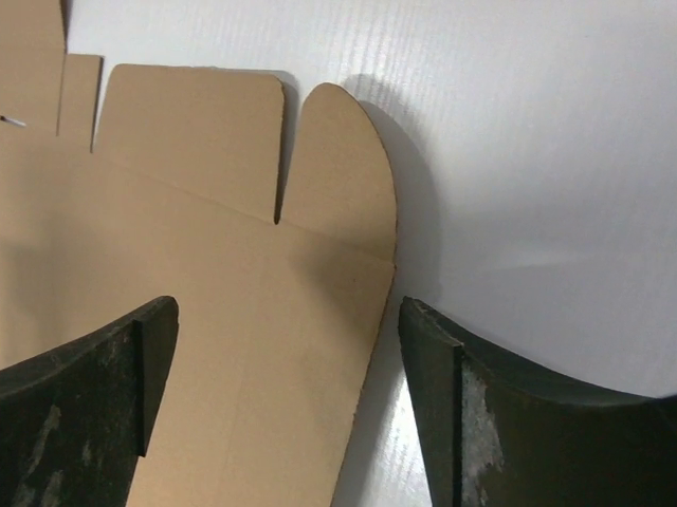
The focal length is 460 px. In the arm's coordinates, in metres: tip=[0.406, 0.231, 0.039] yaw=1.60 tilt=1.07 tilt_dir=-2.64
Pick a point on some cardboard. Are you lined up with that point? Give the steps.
Cardboard: pixel (90, 227)
Where the gripper would land if lowered straight down: (333, 303)
Error right in the image ≈ -0.193 m
Error up in the image ≈ 0.039 m
Image right, in the arm's axes = (cos(yaw), sin(yaw)) = (cos(1.60), sin(1.60)) = (-0.029, 1.000)
Image up, in the arm's axes = (-sin(yaw), cos(yaw)) = (-1.000, -0.029)
Move = error right × image right + error up × image up = -0.193 × (-0.029, 1.000) + 0.039 × (-1.000, -0.029) = (-0.033, -0.194) m
New position = tip + move = (0.406, 0.231) + (-0.033, -0.194) = (0.373, 0.037) m
Length of the move = √((-0.033)² + (-0.194)²) = 0.197 m
Lined up (within 0.02 m)? 0.197 ≥ 0.02, so no
